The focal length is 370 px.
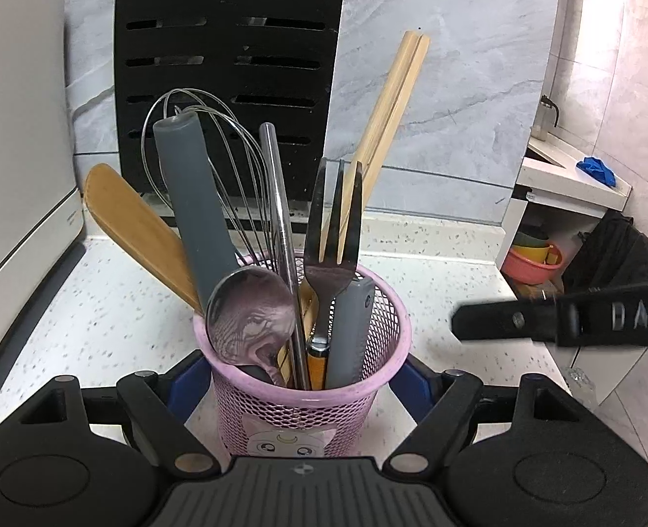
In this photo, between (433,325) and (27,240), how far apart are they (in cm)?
33.2

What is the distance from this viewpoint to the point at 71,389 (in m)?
0.076

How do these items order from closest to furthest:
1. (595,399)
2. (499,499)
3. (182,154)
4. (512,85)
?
(499,499), (182,154), (512,85), (595,399)

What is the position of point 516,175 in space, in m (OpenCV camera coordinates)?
(0.202, -0.092, 0.339)

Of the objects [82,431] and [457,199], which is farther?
[457,199]

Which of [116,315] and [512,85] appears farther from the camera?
[512,85]

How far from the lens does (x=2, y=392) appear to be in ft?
0.543

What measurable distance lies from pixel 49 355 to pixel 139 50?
0.227 m

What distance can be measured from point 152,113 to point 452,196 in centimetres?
28.2

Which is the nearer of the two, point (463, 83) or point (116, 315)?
point (116, 315)

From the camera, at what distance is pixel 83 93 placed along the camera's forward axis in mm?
250

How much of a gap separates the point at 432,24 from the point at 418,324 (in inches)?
9.95

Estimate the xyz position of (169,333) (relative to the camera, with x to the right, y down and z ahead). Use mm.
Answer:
(-111, 50, 245)

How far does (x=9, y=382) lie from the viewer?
17.4 cm

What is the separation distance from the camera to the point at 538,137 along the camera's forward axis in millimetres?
1295

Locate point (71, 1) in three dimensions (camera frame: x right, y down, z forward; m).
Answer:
(-0.213, -0.231, 0.197)

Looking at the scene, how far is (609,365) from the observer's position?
90.9 centimetres

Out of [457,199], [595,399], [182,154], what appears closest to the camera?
[182,154]

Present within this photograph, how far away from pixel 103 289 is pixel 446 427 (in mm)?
290

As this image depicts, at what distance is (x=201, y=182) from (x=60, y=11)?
10.37 inches

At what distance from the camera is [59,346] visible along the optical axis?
8.36 inches

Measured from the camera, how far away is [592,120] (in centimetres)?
104.0

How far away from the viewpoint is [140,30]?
0.192m
